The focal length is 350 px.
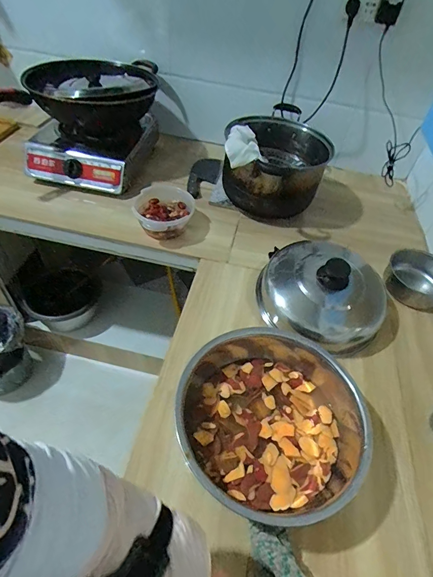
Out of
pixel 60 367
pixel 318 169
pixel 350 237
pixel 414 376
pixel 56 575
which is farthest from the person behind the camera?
pixel 60 367

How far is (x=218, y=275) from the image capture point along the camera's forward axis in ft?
2.588

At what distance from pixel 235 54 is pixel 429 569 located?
4.866 feet

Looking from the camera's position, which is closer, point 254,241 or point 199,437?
point 199,437

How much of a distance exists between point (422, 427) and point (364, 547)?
9.08 inches

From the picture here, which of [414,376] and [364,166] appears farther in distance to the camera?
[364,166]

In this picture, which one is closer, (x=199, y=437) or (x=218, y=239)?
(x=199, y=437)

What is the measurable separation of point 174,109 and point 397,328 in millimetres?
894

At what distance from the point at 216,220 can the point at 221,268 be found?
0.183 m

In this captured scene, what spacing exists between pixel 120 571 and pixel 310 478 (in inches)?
12.56

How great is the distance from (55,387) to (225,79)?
4.261 feet

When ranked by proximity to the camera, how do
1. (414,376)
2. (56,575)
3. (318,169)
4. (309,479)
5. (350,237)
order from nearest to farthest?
1. (56,575)
2. (309,479)
3. (414,376)
4. (318,169)
5. (350,237)

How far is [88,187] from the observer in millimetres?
923

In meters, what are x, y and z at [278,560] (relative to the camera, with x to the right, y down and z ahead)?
(0.078, 0.337, 0.430)

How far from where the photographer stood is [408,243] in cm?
98.6

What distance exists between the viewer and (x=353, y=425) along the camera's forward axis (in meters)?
0.561

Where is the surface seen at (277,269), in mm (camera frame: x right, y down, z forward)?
(127, -41, 724)

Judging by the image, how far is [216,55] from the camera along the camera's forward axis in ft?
3.910

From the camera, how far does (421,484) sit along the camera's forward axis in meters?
0.553

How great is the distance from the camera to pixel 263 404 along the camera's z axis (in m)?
0.571

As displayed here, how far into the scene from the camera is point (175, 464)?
0.517 m

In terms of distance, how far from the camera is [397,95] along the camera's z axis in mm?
965

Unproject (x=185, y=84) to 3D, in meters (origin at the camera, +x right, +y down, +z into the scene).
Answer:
(-0.102, -0.677, 1.149)
